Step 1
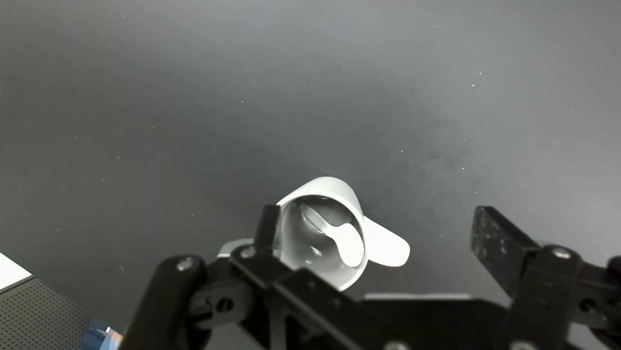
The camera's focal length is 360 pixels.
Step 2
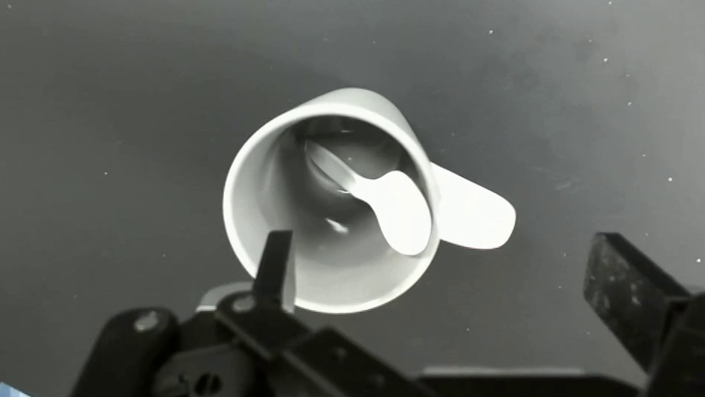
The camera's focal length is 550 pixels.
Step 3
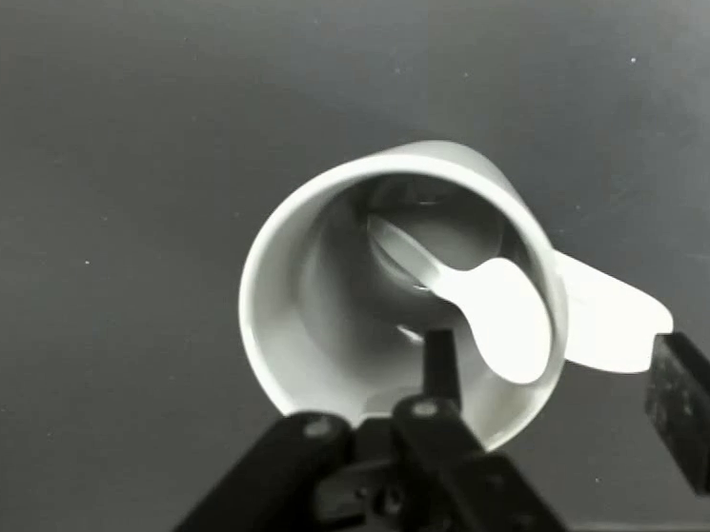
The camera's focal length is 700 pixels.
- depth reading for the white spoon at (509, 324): 18.3cm.
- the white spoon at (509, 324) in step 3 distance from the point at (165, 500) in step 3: 24.8cm.
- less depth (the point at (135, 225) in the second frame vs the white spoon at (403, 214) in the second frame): The white spoon at (403, 214) in the second frame.
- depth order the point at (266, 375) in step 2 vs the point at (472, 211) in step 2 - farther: The point at (472, 211) in step 2.
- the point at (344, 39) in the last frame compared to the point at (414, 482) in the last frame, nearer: The point at (414, 482) in the last frame.
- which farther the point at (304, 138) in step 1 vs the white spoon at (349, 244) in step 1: The point at (304, 138) in step 1.
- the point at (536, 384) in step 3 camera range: 17.6cm.
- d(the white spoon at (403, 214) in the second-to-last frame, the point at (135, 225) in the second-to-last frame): 21.3cm.
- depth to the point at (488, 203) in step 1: 37.9cm.
